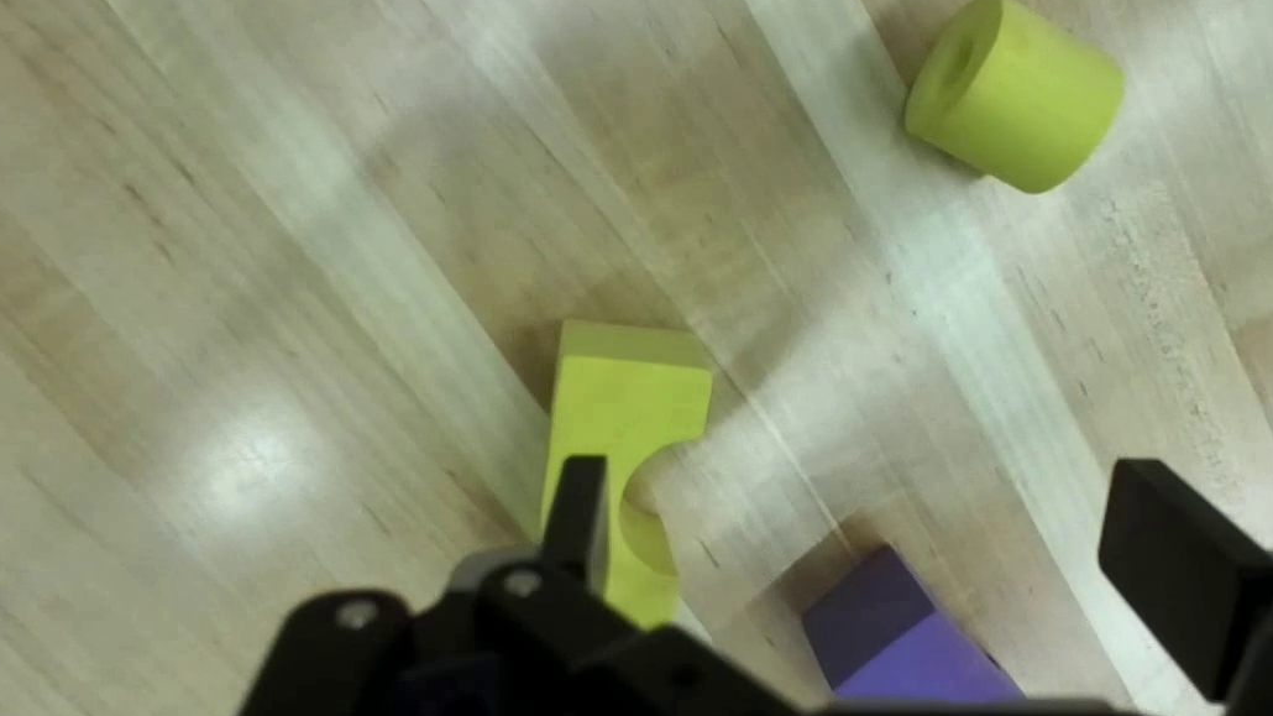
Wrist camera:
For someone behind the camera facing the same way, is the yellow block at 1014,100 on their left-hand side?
no

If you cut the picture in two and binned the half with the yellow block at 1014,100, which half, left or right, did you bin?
right

